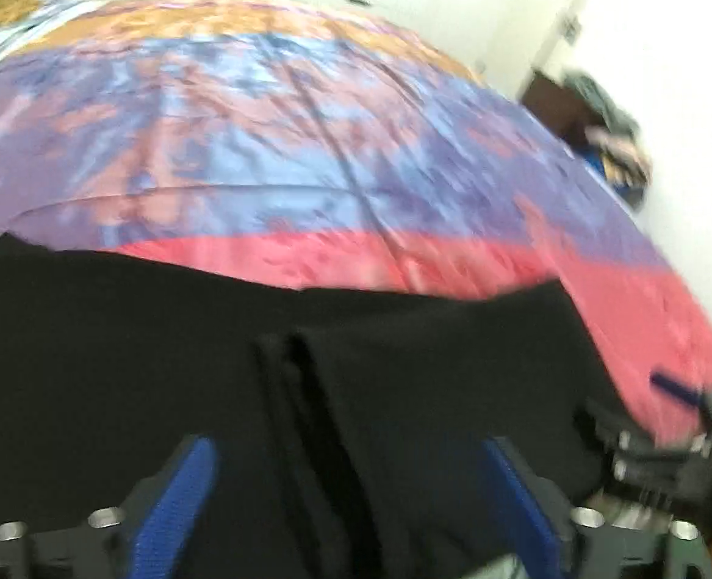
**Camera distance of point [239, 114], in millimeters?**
394 millimeters

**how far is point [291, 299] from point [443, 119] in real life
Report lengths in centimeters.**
46.2 centimeters

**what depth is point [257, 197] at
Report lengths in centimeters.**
30.5 centimeters

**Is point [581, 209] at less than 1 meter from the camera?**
yep

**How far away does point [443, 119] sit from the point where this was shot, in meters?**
0.551 meters

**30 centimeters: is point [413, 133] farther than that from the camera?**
yep

